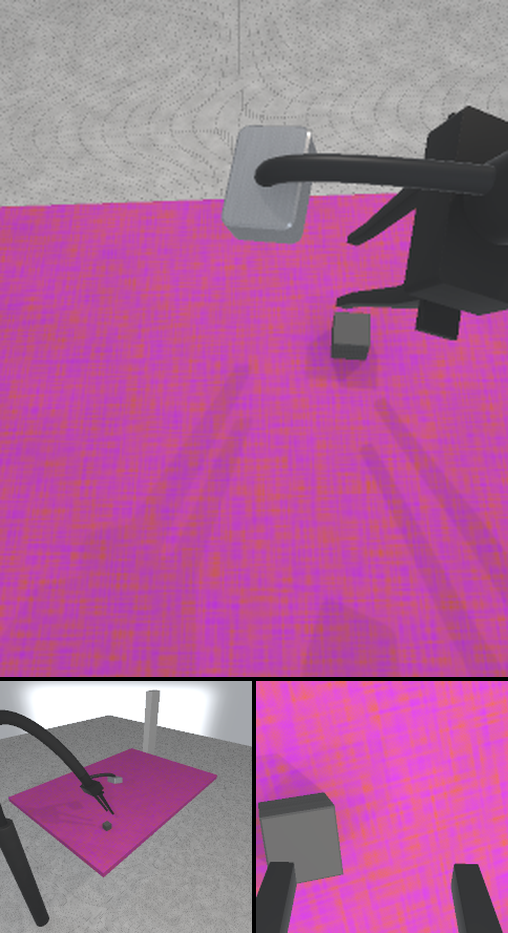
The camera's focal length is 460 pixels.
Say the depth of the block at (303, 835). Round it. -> 7 in
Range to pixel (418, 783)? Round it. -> 9 in
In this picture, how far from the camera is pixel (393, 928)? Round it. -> 10 in
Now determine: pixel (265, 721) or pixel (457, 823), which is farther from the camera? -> pixel (457, 823)
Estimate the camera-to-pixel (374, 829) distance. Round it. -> 9 in
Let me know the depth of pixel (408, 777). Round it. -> 9 in
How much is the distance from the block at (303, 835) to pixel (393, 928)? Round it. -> 3 in
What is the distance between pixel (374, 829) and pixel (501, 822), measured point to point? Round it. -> 3 in
